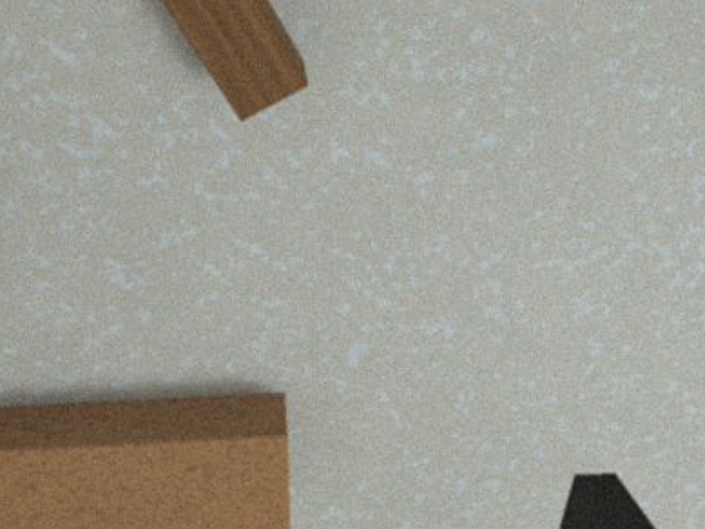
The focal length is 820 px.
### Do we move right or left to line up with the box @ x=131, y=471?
left

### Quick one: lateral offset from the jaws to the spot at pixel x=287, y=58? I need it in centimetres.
right by 1.2 cm

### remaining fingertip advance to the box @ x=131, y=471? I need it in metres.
0.171 m

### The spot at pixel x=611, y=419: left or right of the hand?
right

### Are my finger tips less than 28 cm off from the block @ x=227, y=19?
yes

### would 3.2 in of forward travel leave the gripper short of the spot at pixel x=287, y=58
yes

